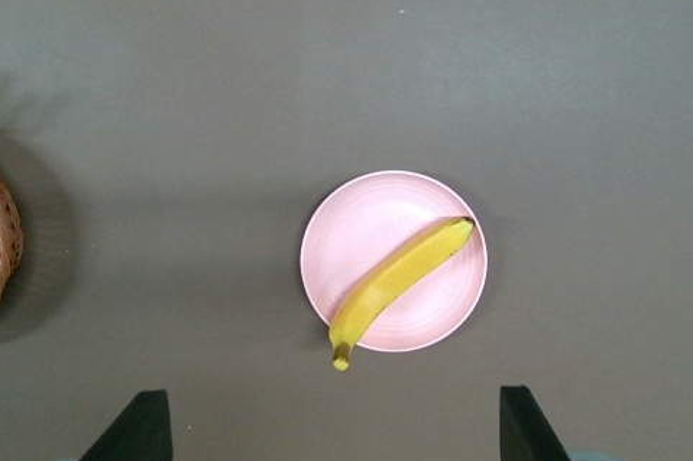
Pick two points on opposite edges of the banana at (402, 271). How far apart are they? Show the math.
Physical size ≈ 18.6 cm
Edges: (333, 345), (455, 217)
Size in the image = √((455 − 333)² + (345 − 217)²) = 177 px
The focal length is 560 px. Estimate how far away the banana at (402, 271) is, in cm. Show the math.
Distance = focal length × physical size ÷ size in the image = 560 × 18.6 ÷ 177 = 58.8 cm
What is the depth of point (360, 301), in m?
0.581
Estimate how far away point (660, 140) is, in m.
0.584
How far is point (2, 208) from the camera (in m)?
0.564
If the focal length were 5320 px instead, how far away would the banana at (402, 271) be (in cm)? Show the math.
Distance = focal length × physical size ÷ size in the image = 5320 × 18.6 ÷ 177 = 559.1 cm
